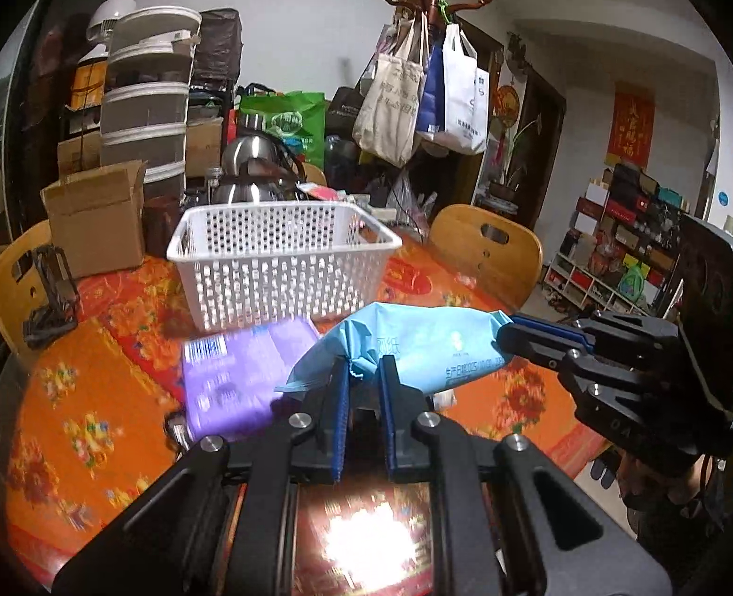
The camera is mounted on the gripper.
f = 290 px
Give me the range from the camera to point (532, 157). (in inches) Leave out the unit. -> 88.8
Where along the depth axis is point (523, 158), counting from the camera? (in inches) Leave out the unit. -> 79.6
Range to the basket? (in inches) Leave out the unit. -> 12.6
